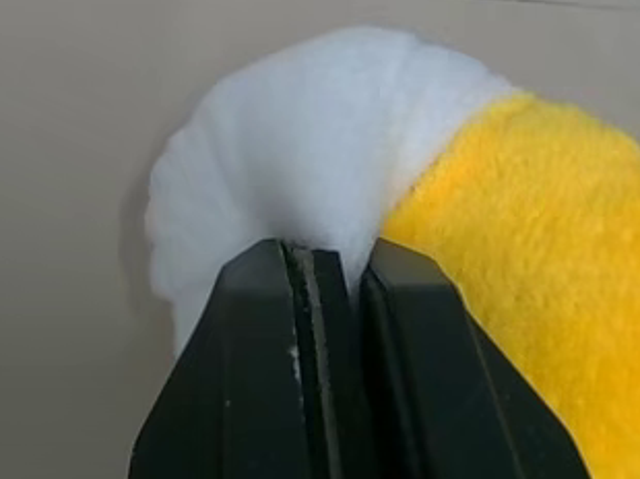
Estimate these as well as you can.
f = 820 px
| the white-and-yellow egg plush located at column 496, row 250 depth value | 9.9 centimeters |
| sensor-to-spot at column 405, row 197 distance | 10.1 centimeters |
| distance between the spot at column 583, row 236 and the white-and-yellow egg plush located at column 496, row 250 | 1.0 centimeters |
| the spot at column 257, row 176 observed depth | 10.1 centimeters |
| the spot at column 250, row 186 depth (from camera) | 10.1 centimeters |
